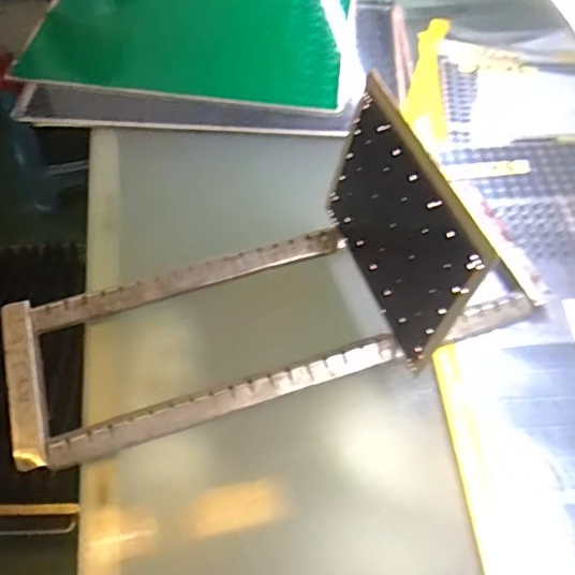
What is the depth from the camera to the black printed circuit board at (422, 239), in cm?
58.0
